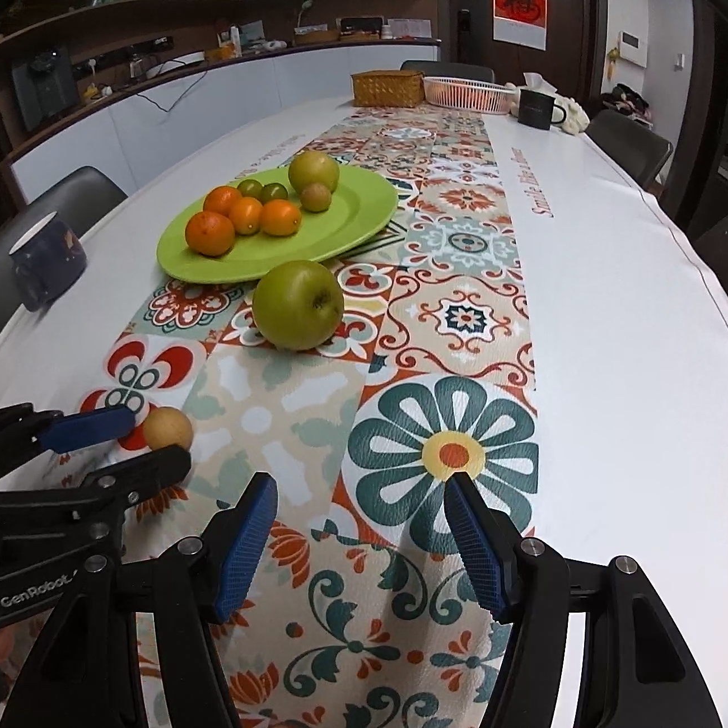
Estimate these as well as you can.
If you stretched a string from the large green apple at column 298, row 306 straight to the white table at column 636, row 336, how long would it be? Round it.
0.23m
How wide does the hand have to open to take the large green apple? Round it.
0.05m
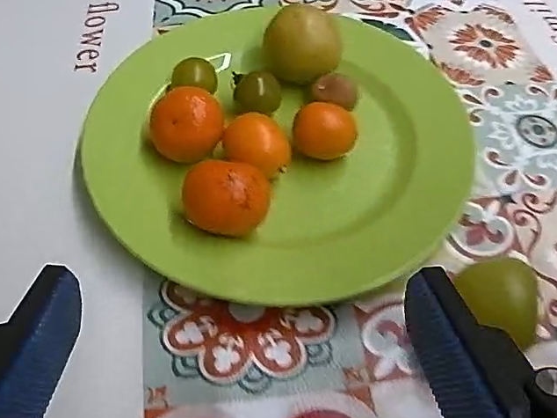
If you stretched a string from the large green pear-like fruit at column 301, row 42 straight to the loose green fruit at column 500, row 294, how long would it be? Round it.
0.18m
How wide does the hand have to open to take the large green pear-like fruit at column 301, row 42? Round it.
0.05m
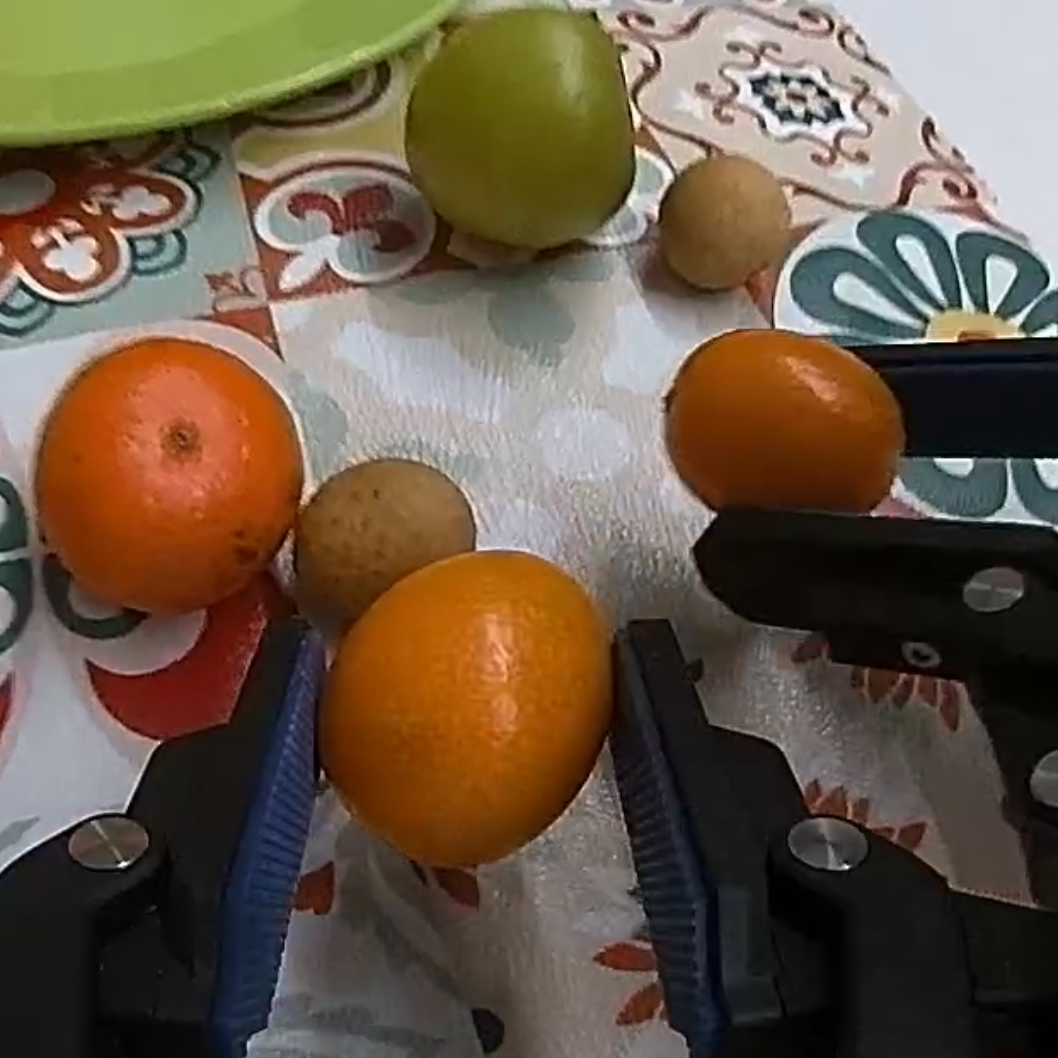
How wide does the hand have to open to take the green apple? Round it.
0.04m
